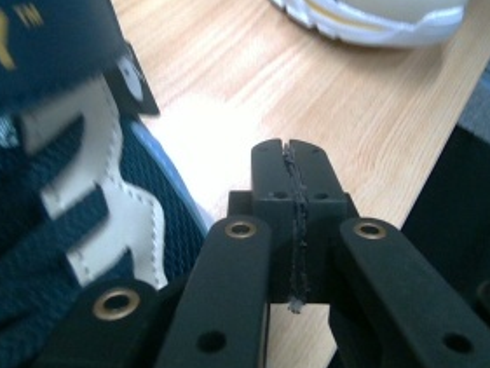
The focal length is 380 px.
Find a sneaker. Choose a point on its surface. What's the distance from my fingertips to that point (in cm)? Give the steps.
Where the fingertips would meet: pixel (276, 161), depth ≈ 10.8 cm
Sneaker: pixel (372, 7), depth ≈ 16.8 cm
Forward = object depth − fingertip depth = 16.8 − 10.8 = 6.0 cm
Right of the fingertips ≈ 4.6 cm
Down from the fingertips ≈ -7.2 cm
Total distance = √(forward² + right² + down²) = √(6.0² + 4.6² + (-7.2)²) = 10.4 cm
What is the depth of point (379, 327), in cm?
5.9
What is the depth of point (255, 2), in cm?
19.7
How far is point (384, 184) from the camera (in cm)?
16.3
